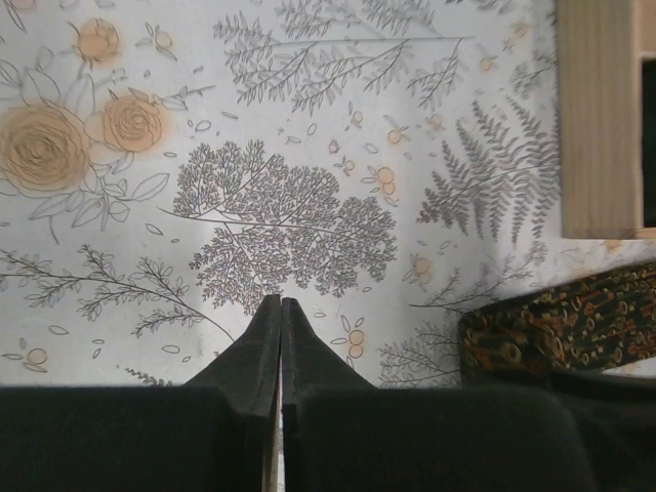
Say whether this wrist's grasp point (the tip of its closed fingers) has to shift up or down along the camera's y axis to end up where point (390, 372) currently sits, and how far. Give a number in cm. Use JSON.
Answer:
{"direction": "down", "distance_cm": 5.6}

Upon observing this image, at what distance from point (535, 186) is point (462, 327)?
11.5 centimetres

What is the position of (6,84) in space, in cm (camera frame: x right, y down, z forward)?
(-13.9, -7.0, 17.8)

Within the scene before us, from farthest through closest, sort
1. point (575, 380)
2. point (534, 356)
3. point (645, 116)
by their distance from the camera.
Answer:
1. point (645, 116)
2. point (534, 356)
3. point (575, 380)

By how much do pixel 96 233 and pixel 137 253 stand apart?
20 millimetres

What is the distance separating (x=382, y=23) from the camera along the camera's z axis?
262 millimetres

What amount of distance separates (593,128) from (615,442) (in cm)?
21.1

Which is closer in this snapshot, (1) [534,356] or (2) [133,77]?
(2) [133,77]

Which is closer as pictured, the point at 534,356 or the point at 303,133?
the point at 303,133

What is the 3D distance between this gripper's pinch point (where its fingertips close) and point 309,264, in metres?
0.095

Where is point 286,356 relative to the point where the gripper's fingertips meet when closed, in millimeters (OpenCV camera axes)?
(6, 3, -55)

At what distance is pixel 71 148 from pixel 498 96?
0.856 feet

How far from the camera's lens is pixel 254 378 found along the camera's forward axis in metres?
0.080

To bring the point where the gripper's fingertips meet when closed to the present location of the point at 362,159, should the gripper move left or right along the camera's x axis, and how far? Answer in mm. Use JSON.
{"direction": "right", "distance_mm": 34}

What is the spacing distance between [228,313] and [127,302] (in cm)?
4.9

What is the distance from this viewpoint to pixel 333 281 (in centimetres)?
25.0

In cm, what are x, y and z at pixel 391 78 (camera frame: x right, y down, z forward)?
(3.6, -9.9, 26.5)

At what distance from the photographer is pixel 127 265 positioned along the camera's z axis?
20.1 cm

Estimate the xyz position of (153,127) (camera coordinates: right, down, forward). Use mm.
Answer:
(-84, -57, 205)

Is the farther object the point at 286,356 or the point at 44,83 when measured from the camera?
the point at 44,83

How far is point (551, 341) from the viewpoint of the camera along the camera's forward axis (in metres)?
0.276

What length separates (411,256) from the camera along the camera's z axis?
0.897ft

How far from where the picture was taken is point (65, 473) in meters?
0.028

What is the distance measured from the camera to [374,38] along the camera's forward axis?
0.259 metres

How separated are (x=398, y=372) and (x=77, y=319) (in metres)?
0.181

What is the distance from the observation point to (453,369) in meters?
0.290

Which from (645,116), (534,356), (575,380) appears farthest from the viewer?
(645,116)
